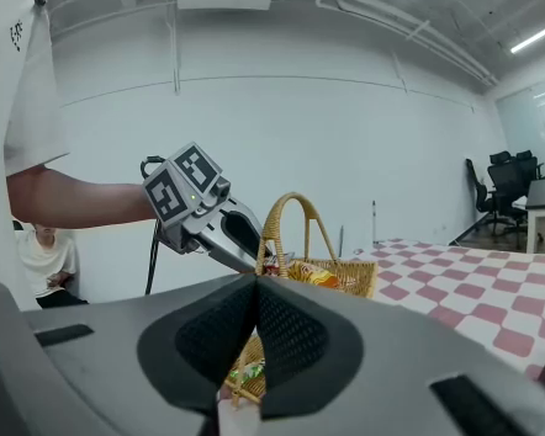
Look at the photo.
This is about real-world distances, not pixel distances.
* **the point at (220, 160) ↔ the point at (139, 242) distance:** 0.84 meters
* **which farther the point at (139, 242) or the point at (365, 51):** The point at (365, 51)
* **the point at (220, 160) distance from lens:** 1.26 meters
